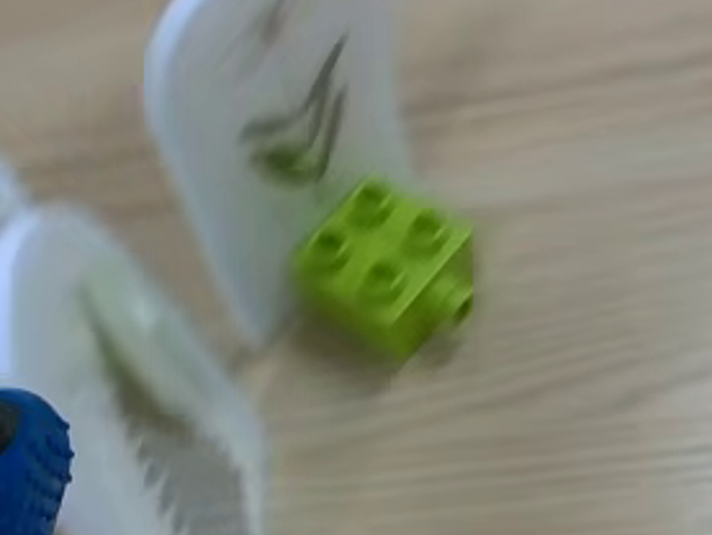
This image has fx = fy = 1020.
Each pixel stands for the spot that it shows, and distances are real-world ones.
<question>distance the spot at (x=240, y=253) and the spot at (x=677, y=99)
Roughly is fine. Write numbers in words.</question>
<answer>Thirteen centimetres</answer>
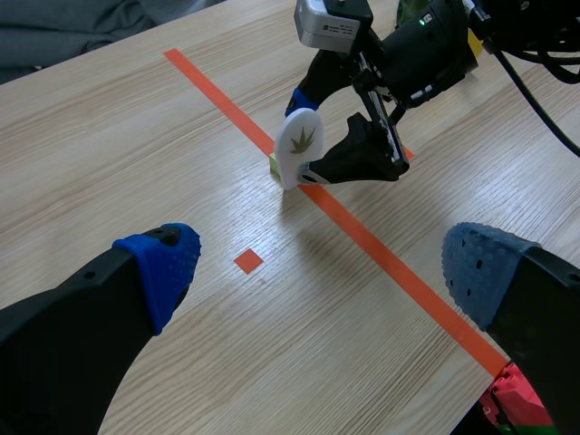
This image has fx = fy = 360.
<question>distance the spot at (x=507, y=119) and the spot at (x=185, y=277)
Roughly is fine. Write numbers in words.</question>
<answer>Forty-seven centimetres</answer>
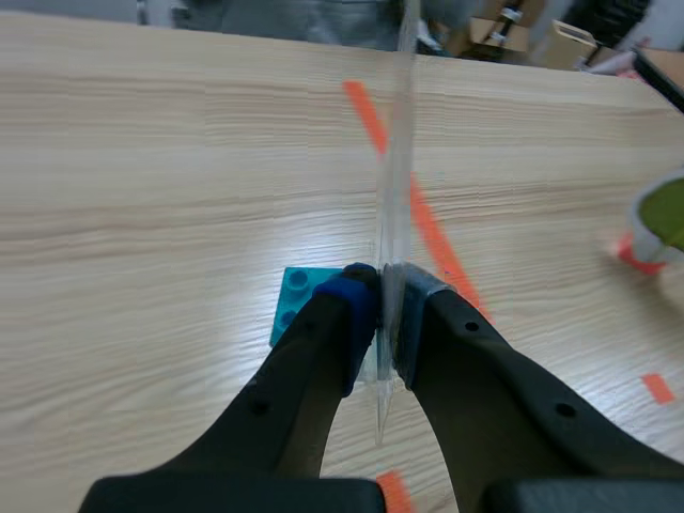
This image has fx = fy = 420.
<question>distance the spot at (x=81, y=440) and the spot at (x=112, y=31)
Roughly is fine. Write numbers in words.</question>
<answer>Thirty-one centimetres</answer>
